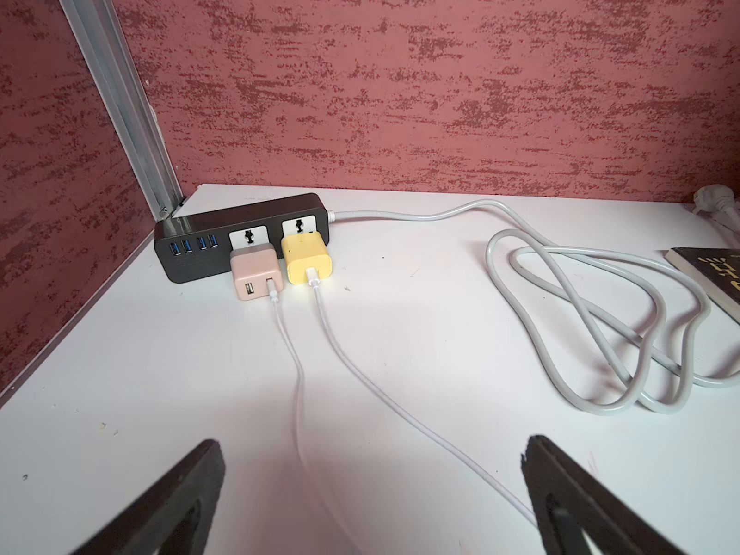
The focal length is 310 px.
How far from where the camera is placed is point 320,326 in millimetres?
268

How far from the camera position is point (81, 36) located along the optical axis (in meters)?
0.320

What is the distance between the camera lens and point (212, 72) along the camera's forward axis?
0.369 m

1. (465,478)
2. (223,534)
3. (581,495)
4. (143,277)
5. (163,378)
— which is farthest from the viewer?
(143,277)

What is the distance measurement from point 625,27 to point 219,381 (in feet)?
1.685

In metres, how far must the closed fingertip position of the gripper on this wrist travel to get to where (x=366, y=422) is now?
0.121

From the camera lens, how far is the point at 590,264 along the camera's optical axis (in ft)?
1.118

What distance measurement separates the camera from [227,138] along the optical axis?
16.37 inches

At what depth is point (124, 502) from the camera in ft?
0.571

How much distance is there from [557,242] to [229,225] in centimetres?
36.4

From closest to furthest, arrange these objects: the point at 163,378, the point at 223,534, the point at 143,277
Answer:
the point at 223,534, the point at 163,378, the point at 143,277

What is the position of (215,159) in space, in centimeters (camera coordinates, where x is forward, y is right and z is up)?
(43.4, -21.4, 15.3)

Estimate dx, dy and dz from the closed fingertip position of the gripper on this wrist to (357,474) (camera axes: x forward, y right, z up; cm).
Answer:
(9.1, -0.9, -6.0)

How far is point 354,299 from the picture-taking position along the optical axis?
293 millimetres

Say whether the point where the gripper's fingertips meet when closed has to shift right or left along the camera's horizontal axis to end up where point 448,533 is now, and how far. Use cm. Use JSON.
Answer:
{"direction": "right", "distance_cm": 4.1}

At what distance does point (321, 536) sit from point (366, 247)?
0.247 meters

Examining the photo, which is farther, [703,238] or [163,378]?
[703,238]

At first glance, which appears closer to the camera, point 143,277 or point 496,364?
point 496,364

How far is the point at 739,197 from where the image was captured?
0.442m

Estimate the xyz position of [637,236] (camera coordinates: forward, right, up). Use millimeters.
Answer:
(385, 336, 49)

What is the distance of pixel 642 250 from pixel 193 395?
481mm

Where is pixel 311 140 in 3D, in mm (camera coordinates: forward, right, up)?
(413, -77, 171)

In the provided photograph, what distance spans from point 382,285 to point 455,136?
0.228m

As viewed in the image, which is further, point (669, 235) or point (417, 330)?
point (669, 235)

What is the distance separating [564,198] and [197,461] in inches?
20.55

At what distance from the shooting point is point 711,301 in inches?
12.01

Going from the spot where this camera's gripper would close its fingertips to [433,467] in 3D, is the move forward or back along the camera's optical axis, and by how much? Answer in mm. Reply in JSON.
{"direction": "forward", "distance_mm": 95}
